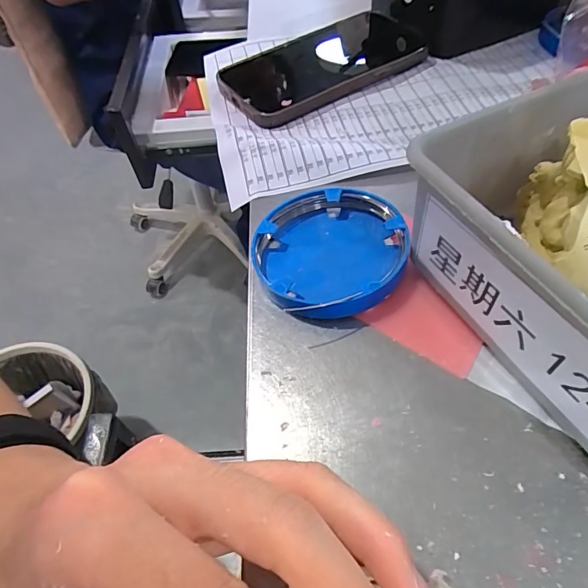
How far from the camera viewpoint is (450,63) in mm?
361

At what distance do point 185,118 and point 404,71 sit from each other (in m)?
0.332

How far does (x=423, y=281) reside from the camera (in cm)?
21.1

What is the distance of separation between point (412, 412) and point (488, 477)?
37mm

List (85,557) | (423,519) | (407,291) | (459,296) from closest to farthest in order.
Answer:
1. (85,557)
2. (423,519)
3. (459,296)
4. (407,291)

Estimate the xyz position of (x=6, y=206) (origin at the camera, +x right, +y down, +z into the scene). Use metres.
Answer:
(-1.040, -0.310, 1.609)

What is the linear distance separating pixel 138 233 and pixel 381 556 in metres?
1.510

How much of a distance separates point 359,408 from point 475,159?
12.6 centimetres

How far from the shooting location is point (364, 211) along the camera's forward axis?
0.792 ft

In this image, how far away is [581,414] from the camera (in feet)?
0.480

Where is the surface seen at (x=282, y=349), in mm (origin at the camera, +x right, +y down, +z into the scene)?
(-5, 27, 198)

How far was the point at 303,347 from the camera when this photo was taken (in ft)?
0.648

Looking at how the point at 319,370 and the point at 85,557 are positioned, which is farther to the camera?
the point at 319,370

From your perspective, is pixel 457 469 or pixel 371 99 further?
pixel 371 99

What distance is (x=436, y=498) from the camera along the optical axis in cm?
15.1

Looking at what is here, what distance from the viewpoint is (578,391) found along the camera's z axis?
0.143m

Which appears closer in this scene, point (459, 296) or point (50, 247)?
point (459, 296)

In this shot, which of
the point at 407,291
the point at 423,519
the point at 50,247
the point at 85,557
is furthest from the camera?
the point at 50,247

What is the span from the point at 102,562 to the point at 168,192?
1.060 metres

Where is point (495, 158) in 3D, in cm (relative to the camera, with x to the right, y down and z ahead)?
(9.7, -6.5, 20.6)

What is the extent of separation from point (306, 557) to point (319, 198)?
7.39 inches

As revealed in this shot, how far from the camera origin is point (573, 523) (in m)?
0.143

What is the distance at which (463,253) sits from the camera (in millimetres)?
170
